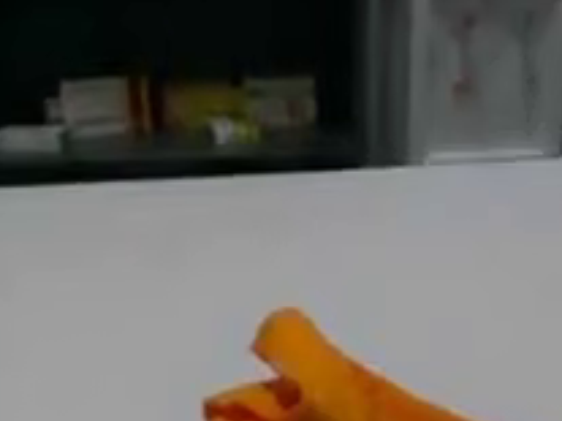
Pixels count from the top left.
Along the optical axis, the point at (408,142) is offset behind the point at (460,308) by 120 centimeters.
The point at (378,150) lies at roughly 180 centimeters from the camera.
The distance from the point at (300,281) to the point at (378,150) is 132 centimeters.
The range from the camera to the point at (481,145) is 167 centimeters.
Between the point at (128,118) and the point at (300,281), the one more in the foreground is the point at (300,281).
The camera is separated from the point at (183,120) by 187 centimeters.
